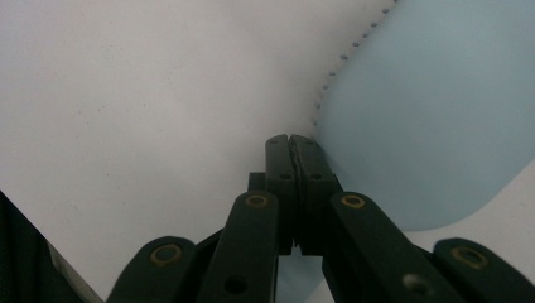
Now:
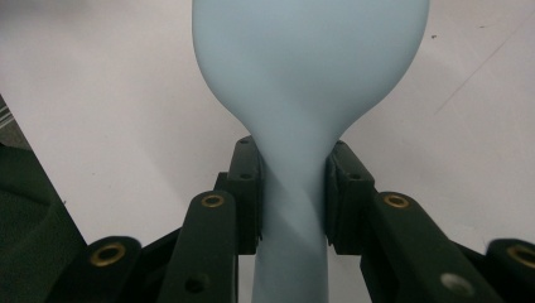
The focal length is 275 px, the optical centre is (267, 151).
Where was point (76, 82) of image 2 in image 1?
out of view
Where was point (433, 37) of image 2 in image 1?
out of view
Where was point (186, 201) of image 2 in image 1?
[79, 83]
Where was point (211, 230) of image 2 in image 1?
on the gripper
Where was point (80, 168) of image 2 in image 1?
out of view
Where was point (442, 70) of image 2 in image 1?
out of view
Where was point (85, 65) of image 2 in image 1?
out of view
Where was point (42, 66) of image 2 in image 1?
out of view
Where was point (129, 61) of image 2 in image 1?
out of view
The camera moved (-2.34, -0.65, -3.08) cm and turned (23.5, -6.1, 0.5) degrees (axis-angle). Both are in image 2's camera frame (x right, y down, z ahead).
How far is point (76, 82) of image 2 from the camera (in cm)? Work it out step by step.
Same point in image 1: out of view, so can't triangulate
Depth ≈ 21.4 cm
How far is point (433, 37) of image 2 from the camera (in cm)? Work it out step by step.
Same point in image 1: out of view, so can't triangulate
Depth ≈ 19.4 cm
